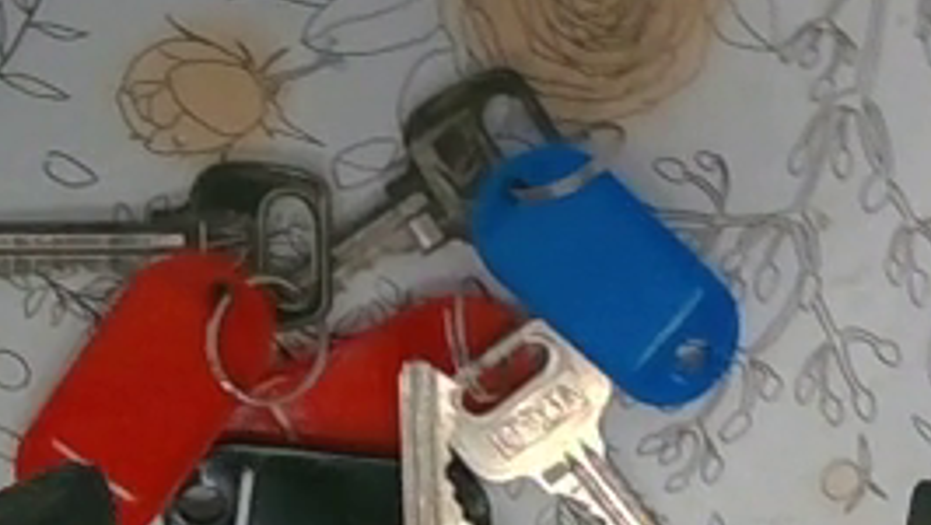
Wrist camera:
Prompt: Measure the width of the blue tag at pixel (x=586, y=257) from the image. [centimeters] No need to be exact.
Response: 2 cm

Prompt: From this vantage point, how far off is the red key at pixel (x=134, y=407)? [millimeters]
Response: 189 mm

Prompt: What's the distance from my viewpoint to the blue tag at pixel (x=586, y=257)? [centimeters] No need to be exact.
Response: 19 cm

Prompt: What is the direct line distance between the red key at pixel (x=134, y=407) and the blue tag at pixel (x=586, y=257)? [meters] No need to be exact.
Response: 0.07 m

